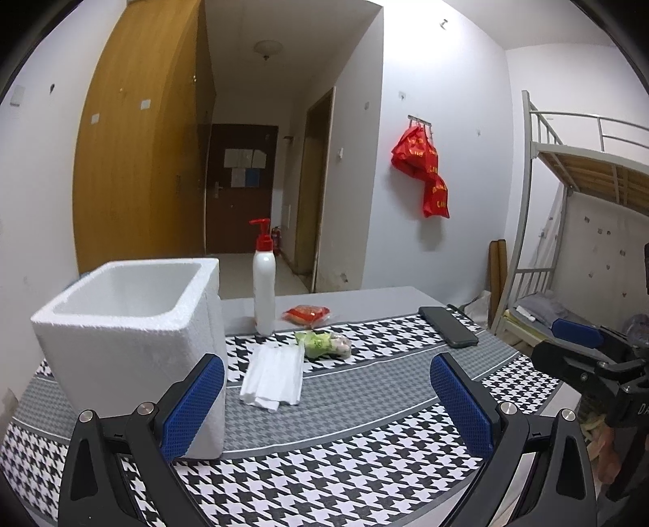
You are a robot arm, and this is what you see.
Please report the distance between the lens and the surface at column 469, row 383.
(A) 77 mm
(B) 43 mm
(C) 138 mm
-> (A)
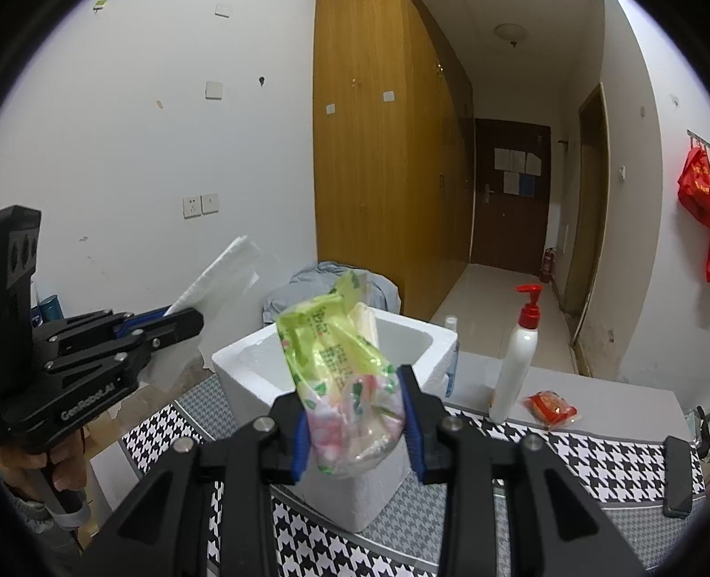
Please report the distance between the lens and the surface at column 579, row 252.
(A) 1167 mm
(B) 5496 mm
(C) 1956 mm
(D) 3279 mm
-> (C)
